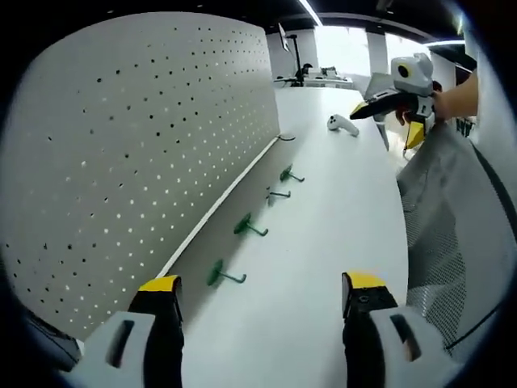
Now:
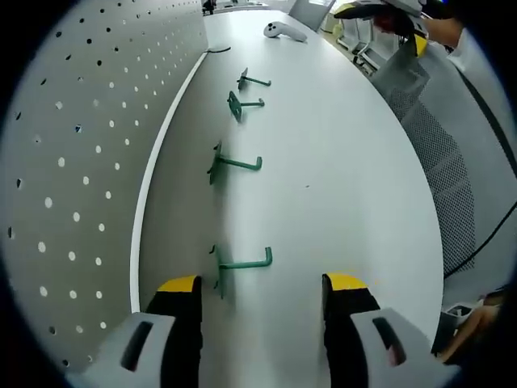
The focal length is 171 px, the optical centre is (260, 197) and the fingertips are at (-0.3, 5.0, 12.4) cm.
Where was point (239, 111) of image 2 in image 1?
[269, 198]
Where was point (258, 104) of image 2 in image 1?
[285, 195]
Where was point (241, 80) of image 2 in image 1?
[284, 174]
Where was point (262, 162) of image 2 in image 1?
[268, 233]
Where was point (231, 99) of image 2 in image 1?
[269, 188]
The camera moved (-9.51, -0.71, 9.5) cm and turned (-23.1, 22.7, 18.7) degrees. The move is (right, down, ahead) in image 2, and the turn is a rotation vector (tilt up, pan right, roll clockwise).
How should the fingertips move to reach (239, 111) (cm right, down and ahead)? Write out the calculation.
Match in image 1: (269, 198)
Lens distortion: small
Corrected for the turn = (269, 198) rotated by (23.1, -22.7, -18.7) degrees = (184, 132)
Disparity in x = 184 - 239 = -55 px
Pixels from centre = 184 - 260 = -76 px
Depth = (focal length · move right - pixels from centre · move ahead) / disparity = (171 · (-9.51) - (-76) · 9.5) / (-55) = (-1626.21 - (-722)) / (-55) = -904.21 / (-55) = 16.4 cm
Right of the camera ≈ -2.3 cm
Down from the camera ≈ -9.1 cm
From the fingertips = (right, down, depth) - fingertips = (-2.3, -9.1, 16.4) - (-0.3, 5.0, 12.4) = (-2.0, -14.1, 4.0) cm
Is that point where the fingertips would close? no
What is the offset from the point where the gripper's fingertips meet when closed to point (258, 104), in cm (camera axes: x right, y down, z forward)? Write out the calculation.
Match in image 1: (285, 195)
Lens distortion: large, but it mostly cancels out here
Corrected for the turn = (285, 195) rotated by (23.1, -22.7, -18.7) degrees = (201, 124)
Disparity in x = 201 - 258 = -57 px
Pixels from centre = 201 - 260 = -59 px
Depth = (focal length · move right - pixels from centre · move ahead) / disparity = (171 · (-9.51) - (-59) · 9.5) / (-57) = (-1626.21 - (-560.5)) / (-57) = -1065.71 / (-57) = 18.7 cm
Right of the camera ≈ -0.2 cm
Down from the camera ≈ -11.3 cm
From the fingertips = (right, down, depth) - fingertips = (-0.2, -11.3, 18.7) - (-0.3, 5.0, 12.4) = (0.1, -16.3, 6.3) cm
Is that point where the fingertips would close? no
